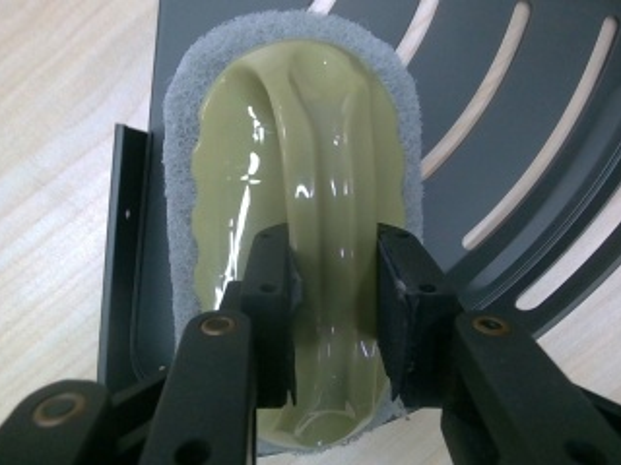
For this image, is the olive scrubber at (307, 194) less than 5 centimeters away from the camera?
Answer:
No.
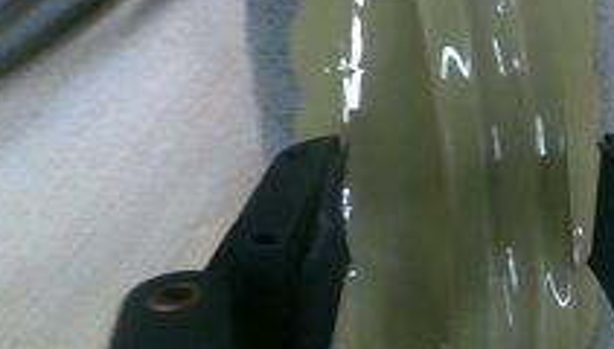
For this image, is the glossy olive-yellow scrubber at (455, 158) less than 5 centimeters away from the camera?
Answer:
No.
